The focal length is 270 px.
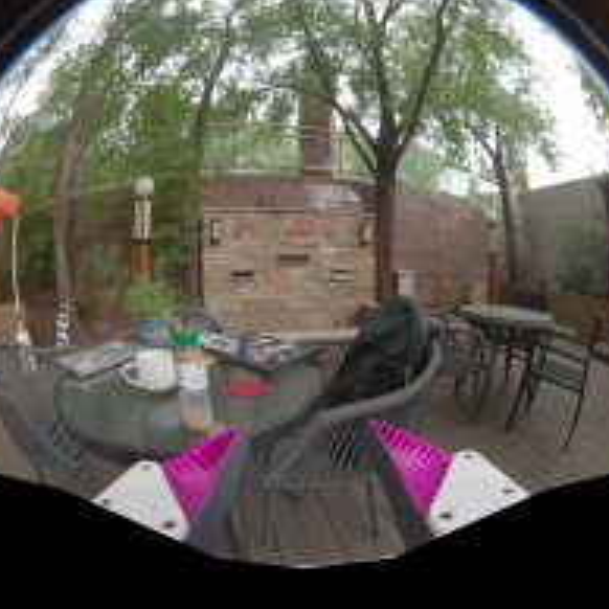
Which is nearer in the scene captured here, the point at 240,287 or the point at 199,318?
the point at 199,318

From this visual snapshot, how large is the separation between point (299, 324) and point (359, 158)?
2759mm

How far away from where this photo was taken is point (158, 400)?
0.492 meters

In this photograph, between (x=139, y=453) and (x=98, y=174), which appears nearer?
(x=139, y=453)

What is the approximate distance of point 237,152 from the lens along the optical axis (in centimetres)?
331.0

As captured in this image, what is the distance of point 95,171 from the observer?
251.0cm

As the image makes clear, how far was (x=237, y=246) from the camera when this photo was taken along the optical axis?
3549mm

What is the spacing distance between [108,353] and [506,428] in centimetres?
216.4

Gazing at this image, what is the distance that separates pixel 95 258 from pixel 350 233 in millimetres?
3381

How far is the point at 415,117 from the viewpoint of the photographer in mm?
3037

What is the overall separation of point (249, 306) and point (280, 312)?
1.473 feet

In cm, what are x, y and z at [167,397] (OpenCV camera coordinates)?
(-29.3, 19.5, 51.3)

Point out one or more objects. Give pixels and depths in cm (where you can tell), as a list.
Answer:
- white cup (152,371): 50.7 cm
- brick wall (293,252): 376.7 cm
- black bag (381,353): 75.5 cm
- slim bottle (193,381): 39.5 cm
- round glass-topped patio table (117,419)
- metal chair (306,434): 51.5 cm

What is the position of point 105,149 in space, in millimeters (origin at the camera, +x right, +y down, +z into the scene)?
(-2701, -2175, 2469)

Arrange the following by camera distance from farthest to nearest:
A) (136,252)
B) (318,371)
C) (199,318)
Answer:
(136,252)
(199,318)
(318,371)

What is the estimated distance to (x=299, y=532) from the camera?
79.1 centimetres

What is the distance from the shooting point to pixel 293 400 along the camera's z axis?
0.530m

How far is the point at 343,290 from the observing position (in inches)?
159.24
